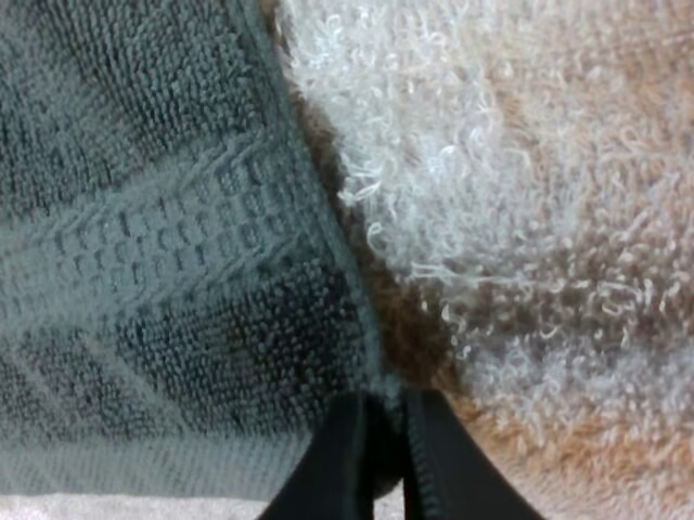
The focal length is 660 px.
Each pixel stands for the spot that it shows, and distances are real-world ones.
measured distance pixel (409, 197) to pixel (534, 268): 1 inch
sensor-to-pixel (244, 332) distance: 6 inches
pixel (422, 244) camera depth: 5 inches
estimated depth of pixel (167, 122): 5 inches
